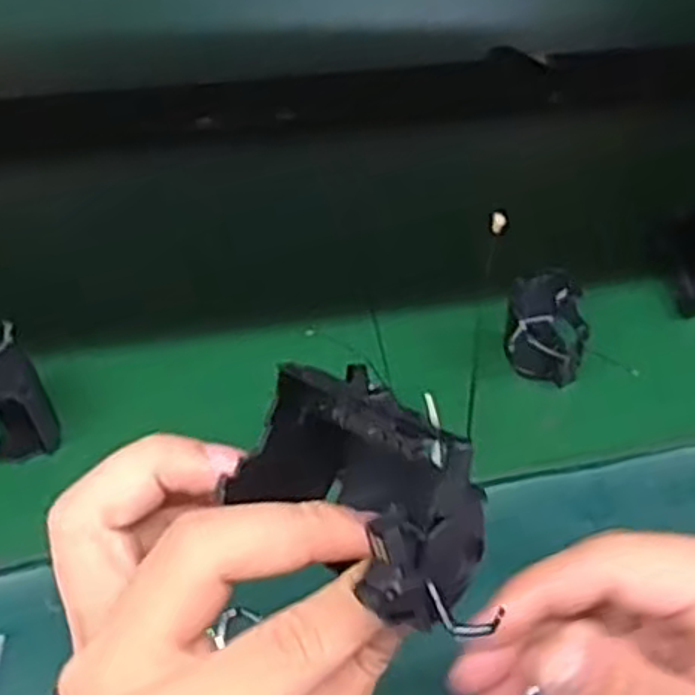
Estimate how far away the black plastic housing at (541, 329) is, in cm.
56.7
